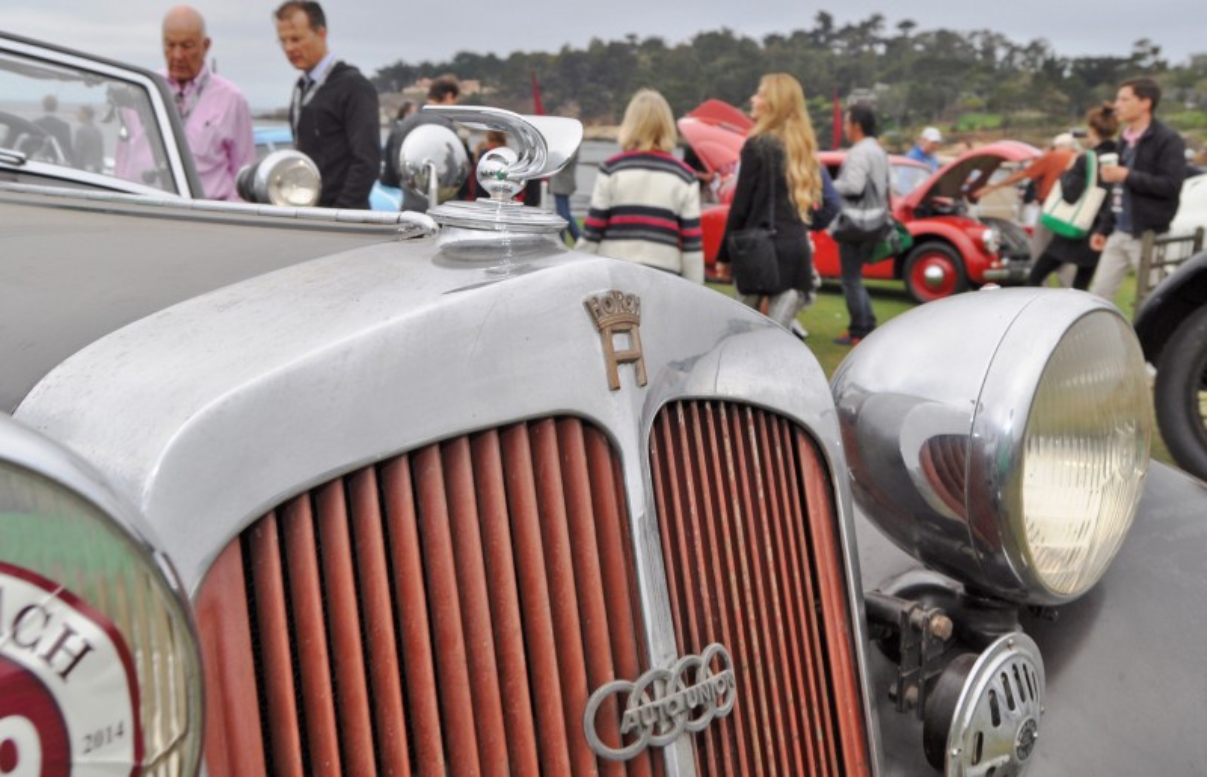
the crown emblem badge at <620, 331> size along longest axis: 0.08 m
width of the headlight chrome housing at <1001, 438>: 0.32 m
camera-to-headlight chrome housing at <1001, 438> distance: 1.69 m
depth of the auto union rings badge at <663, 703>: 1.46 m
